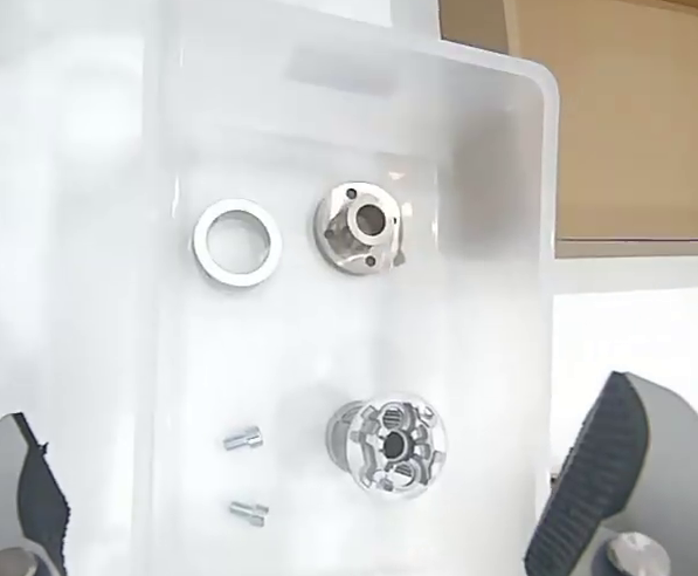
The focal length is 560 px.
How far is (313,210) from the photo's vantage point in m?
0.344

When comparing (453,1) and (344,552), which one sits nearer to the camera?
(344,552)

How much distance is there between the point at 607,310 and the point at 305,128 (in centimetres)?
24.9

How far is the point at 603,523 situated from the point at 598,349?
35.1cm

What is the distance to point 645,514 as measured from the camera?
3.04 inches

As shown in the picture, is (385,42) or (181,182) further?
(181,182)

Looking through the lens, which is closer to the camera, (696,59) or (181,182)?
(181,182)

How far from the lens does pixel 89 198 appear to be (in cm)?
30.3

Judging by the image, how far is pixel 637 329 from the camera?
0.415 m

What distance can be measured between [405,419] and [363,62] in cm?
18.4

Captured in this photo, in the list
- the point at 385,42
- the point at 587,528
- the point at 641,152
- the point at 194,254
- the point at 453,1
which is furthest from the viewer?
the point at 641,152

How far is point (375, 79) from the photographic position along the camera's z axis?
0.300m

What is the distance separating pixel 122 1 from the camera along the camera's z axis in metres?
0.322

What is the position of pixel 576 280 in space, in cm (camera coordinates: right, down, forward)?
(16.0, -0.2, 40.1)

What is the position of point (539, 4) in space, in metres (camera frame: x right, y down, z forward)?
(0.134, -0.198, 0.414)

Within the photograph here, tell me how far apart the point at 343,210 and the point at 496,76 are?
0.354ft

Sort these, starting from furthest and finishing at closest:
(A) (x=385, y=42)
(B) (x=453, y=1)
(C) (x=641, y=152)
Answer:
(C) (x=641, y=152)
(B) (x=453, y=1)
(A) (x=385, y=42)

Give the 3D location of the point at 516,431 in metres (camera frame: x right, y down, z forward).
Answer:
(0.086, 0.077, 0.286)

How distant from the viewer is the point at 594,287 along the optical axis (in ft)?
1.329

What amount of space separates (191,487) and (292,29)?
9.45 inches

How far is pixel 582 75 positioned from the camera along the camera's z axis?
41.9 cm

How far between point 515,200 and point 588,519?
0.802 feet

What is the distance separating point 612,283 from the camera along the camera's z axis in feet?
1.348
